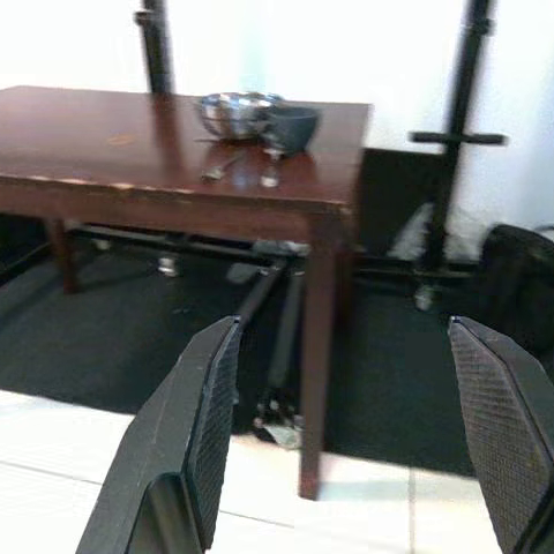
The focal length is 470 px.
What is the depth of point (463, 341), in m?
0.10
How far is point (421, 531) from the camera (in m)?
0.86
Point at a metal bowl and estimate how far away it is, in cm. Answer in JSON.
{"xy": [233, 115], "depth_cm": 79.6}
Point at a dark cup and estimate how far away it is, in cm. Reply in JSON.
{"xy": [292, 124], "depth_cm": 75.5}
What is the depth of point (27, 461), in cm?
97.7
